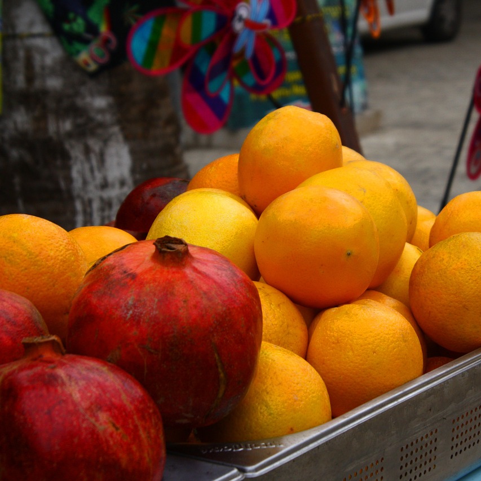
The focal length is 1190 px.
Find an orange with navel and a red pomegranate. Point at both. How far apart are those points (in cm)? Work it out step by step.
Orange with navel: at (317, 246), depth: about 74.0 cm
Red pomegranate: at (172, 326), depth: about 62.5 cm
Difference in the image plane: about 8.3 cm
Depth difference = 74.0 - 62.5 = 11.5 cm
Distance = sqrt(difference in the image plane^2 + depth difference^2) = sqrt(8.3^2 + 11.5^2) = 14.2 cm
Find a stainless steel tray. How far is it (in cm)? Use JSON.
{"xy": [431, 411], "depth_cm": 70.4}
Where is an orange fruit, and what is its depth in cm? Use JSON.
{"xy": [274, 400], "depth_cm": 67.7}
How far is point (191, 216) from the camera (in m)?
0.78
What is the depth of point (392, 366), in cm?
71.9
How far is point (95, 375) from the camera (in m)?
0.60
